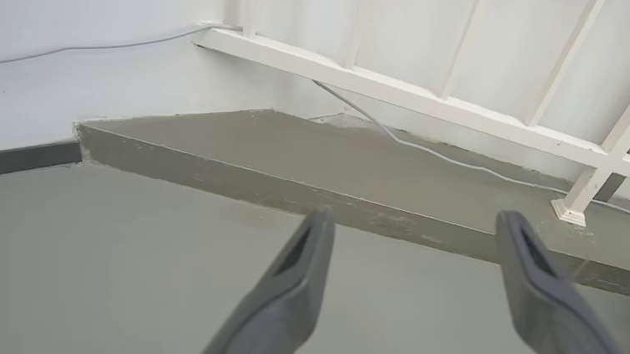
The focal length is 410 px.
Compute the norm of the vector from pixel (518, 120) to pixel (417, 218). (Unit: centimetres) It comes to 29.5 centimetres.
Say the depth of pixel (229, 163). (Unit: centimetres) Roughly 79.7 centimetres from the viewpoint.
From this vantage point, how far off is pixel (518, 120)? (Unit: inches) Somewhere near 31.0 inches.
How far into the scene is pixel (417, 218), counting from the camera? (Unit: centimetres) Its depth is about 78.2 centimetres.
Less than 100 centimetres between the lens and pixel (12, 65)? Yes.
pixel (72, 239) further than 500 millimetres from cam Yes.
